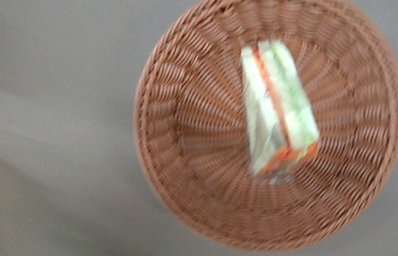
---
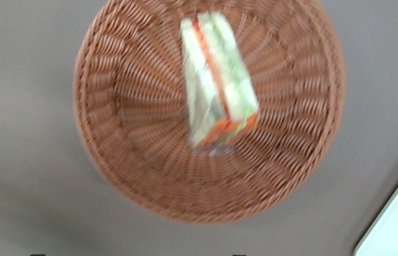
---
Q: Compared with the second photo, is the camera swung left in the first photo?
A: Yes
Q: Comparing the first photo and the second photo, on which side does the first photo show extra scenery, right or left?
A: Left
